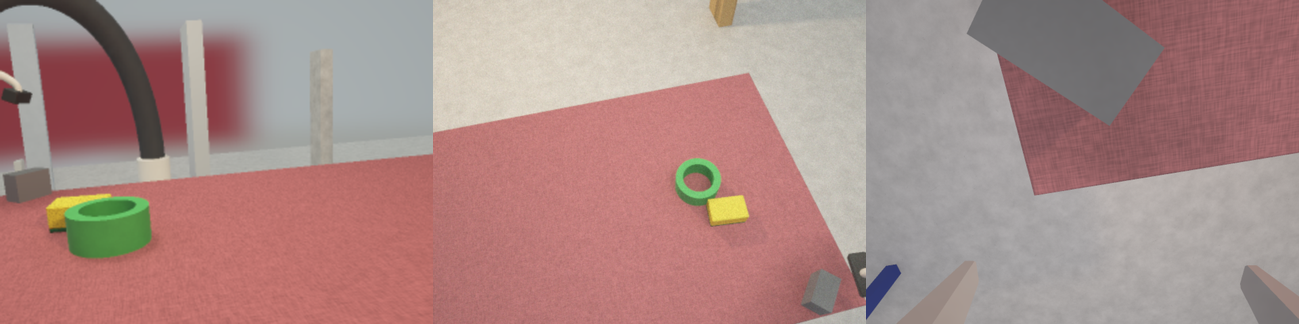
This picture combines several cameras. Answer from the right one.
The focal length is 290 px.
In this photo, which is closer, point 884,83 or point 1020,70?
point 1020,70

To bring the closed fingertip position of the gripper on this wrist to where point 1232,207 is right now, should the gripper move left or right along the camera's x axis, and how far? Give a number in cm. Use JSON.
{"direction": "right", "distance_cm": 49.6}

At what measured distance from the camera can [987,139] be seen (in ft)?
2.853

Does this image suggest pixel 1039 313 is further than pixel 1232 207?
Yes

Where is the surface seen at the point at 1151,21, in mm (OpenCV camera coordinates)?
(41, -83, 172)

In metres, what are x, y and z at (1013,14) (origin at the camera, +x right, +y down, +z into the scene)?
(-0.029, -0.061, 0.120)

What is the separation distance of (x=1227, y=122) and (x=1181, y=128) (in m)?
0.032

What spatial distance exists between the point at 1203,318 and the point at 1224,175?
639 millimetres

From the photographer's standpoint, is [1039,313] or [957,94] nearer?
[957,94]

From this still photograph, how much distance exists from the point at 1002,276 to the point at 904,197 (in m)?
0.435

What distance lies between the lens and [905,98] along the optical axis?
2.682ft

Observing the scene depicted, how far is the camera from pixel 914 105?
32.49 inches

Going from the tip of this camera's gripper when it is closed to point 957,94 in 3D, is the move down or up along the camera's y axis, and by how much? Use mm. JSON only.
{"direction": "up", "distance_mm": 232}

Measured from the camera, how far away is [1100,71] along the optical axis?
0.425 ft

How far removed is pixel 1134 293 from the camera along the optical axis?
1.117 m

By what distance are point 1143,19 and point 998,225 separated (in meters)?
0.925

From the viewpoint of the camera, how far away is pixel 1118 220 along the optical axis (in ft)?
3.245

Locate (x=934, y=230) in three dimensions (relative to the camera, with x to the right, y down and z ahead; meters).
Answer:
(-0.500, 0.232, 0.986)

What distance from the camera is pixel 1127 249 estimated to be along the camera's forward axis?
103.7 centimetres

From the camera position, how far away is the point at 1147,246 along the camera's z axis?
103.4 cm

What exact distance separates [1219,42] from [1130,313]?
47.19 inches

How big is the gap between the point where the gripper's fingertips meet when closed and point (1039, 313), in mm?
1192

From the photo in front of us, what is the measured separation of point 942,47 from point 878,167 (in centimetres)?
42.8

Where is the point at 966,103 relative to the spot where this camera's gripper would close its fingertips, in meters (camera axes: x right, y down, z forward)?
(-0.338, -0.207, 0.720)

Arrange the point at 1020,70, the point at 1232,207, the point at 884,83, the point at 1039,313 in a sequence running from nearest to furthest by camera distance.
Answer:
the point at 1020,70, the point at 884,83, the point at 1232,207, the point at 1039,313

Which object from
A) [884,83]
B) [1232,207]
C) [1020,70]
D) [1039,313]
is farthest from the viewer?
[1039,313]

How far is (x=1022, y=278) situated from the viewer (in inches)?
42.26
